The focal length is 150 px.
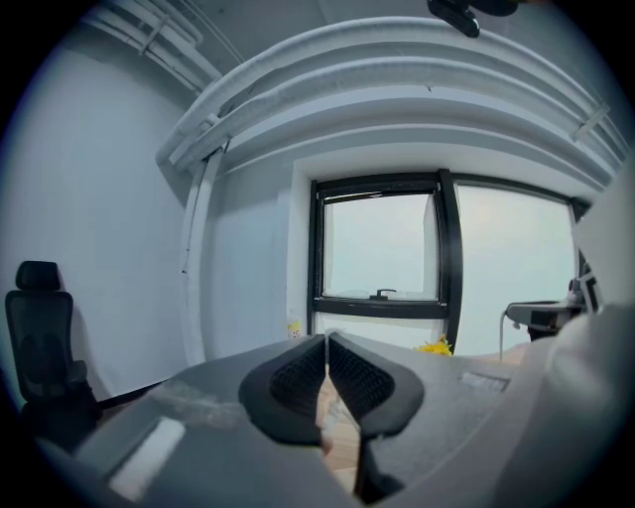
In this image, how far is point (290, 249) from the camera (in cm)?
78.8

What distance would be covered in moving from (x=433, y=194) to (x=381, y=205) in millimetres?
349

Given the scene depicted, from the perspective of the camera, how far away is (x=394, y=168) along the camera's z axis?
80.7cm

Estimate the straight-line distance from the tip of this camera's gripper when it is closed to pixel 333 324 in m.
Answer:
0.979

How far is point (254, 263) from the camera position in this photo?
34.06 inches

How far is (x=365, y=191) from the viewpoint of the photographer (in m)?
0.913

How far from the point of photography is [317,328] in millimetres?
1018

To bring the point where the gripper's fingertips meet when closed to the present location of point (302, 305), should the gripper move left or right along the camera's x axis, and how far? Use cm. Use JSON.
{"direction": "left", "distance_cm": 12.2}

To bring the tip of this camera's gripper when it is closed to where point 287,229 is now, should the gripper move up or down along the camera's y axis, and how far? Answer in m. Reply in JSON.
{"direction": "up", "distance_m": 0.202}

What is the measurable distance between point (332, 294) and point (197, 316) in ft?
3.135

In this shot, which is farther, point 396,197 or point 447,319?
point 396,197

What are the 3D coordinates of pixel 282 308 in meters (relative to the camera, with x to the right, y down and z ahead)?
(-0.199, 0.266, 0.748)

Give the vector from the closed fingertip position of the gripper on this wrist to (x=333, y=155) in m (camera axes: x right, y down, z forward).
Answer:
(0.069, -0.633, 0.637)

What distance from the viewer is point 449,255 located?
2.321 feet

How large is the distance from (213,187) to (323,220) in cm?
97.8

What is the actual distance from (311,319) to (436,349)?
77.4cm

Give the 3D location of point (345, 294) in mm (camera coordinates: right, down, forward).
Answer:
(176, 253, 1003)

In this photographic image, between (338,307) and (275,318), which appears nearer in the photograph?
(275,318)

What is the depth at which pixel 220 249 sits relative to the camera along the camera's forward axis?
3.303 feet

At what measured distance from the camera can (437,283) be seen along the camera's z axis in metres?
0.791

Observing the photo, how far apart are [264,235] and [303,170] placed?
50.2cm

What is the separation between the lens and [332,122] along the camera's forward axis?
0.716m

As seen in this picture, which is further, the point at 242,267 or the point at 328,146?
the point at 242,267

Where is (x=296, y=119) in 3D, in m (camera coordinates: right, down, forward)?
(-0.144, -0.827, 0.699)

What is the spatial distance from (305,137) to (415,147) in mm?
659
